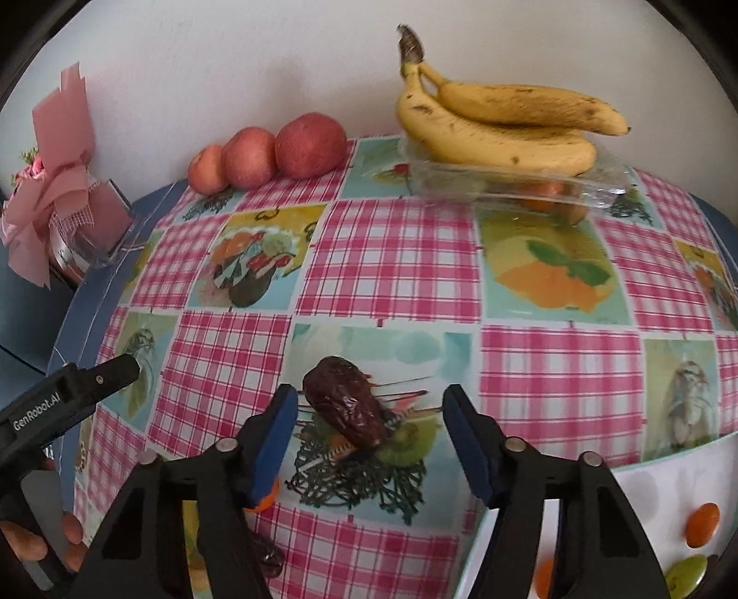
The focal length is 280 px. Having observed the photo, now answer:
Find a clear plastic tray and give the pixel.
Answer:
[516,186]

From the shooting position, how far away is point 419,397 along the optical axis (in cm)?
15.3

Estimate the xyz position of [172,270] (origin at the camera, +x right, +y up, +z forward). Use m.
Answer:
(-0.214, 0.051, 0.254)

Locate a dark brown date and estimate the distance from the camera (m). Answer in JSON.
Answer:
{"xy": [346, 401], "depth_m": 0.135}

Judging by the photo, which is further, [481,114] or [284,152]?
[284,152]

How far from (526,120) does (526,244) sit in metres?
0.10

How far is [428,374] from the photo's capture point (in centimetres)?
15.7

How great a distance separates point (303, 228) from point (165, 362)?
0.566 feet

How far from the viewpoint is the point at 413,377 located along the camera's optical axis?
0.16 metres

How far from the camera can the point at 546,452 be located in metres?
0.12

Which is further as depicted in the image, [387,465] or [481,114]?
[481,114]

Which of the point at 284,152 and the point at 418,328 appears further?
the point at 284,152

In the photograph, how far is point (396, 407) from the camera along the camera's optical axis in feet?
0.50

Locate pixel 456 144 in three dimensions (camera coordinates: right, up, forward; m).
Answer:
(0.058, 0.112, 0.154)

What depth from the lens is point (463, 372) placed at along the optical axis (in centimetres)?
15.3

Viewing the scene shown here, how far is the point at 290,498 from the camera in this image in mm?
139

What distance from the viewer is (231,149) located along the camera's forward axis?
0.25m

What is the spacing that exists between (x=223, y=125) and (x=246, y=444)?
0.43m

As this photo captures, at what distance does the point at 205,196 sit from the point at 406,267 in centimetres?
30.6
